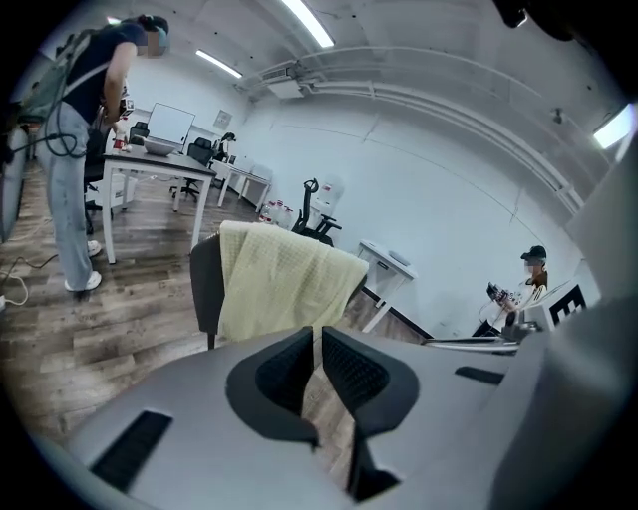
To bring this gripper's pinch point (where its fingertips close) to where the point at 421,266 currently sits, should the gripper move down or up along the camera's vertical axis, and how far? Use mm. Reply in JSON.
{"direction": "down", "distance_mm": 103}

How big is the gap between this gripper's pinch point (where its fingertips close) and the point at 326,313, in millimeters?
161

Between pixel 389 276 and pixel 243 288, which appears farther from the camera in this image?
pixel 389 276

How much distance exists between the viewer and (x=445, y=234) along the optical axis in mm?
1596

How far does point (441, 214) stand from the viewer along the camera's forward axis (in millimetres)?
1602

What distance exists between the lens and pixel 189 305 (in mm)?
745

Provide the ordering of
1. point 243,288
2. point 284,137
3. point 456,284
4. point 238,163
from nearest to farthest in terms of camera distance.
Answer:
point 243,288 → point 456,284 → point 238,163 → point 284,137

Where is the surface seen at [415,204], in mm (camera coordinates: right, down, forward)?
(1270, -667, 1755)

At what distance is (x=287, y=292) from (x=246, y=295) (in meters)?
0.06

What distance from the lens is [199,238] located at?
4.452 ft

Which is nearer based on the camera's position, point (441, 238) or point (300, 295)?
point (300, 295)

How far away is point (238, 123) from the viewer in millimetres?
3392

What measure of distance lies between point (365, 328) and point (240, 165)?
308.4 centimetres

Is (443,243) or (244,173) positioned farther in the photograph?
(244,173)

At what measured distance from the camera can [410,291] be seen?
1.85 m

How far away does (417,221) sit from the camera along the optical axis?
176.2 centimetres

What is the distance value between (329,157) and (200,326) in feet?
9.09

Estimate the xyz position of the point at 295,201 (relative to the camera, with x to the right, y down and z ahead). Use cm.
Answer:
(-45.0, -99.2, 270.2)

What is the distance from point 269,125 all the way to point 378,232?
148.47 inches

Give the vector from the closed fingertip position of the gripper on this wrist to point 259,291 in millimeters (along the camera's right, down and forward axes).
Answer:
(-99, 3, 106)

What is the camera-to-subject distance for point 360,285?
1.010 feet

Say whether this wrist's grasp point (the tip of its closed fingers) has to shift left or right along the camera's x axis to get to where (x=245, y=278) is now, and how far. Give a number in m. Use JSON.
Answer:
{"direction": "left", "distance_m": 0.116}

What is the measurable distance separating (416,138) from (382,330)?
8.591 ft

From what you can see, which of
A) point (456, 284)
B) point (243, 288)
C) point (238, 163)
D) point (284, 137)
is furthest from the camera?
point (284, 137)

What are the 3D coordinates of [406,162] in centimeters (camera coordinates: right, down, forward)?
(121.5, -129.4, 175.3)

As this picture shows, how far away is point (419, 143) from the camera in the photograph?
5.340 feet

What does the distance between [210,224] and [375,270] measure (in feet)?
7.69
